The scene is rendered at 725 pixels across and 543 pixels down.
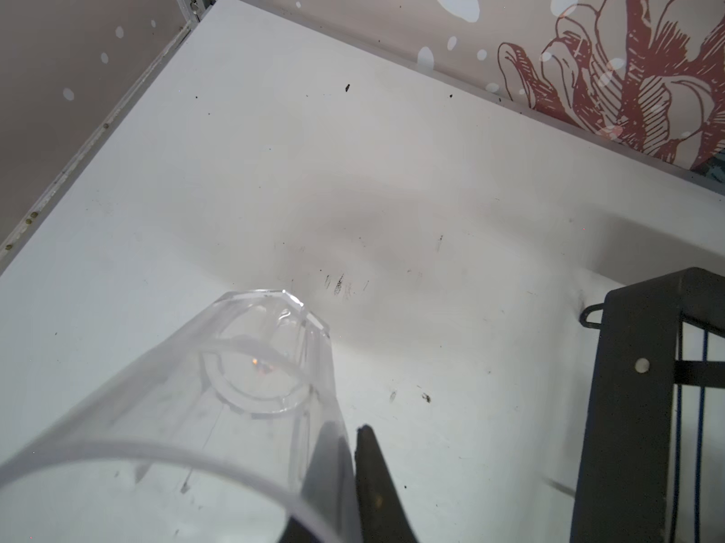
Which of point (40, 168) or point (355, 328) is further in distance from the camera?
point (40, 168)

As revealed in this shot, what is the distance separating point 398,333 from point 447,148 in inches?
6.42

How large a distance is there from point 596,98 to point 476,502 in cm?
34.0

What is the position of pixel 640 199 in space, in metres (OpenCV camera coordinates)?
(0.243, -0.059, 0.282)

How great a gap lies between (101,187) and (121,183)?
16 mm

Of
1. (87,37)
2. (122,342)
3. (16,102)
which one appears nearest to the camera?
(122,342)

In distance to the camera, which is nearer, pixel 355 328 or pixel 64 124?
pixel 355 328

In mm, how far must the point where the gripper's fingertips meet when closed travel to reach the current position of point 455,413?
150

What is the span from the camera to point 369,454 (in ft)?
0.258

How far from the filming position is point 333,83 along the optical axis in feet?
0.946

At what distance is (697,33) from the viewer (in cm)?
24.0

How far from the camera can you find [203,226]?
23.9 cm

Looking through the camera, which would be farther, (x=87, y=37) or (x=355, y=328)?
(x=87, y=37)

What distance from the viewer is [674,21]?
239 millimetres

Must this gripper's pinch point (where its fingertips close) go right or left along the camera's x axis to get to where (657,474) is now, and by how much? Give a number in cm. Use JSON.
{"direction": "right", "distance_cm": 14.6}

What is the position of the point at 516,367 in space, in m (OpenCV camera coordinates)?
(0.111, 0.065, 0.232)

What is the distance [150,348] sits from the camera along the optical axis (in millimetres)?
211

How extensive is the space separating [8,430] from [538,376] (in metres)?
0.365

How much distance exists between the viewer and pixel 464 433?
21.7 cm

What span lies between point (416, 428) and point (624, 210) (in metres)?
0.249

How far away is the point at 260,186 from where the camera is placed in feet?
0.828

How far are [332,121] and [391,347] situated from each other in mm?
194

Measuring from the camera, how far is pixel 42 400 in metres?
0.196

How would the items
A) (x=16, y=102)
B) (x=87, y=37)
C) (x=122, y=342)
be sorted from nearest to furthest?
(x=122, y=342) < (x=16, y=102) < (x=87, y=37)

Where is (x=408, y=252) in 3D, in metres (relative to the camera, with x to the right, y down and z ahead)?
(0.036, -0.015, 0.248)

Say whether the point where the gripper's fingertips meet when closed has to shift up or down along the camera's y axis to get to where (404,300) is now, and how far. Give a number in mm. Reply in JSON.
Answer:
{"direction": "up", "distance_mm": 29}

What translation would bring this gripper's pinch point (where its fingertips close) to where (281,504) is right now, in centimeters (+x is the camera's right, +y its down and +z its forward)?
(-4.6, 9.0, 10.0)
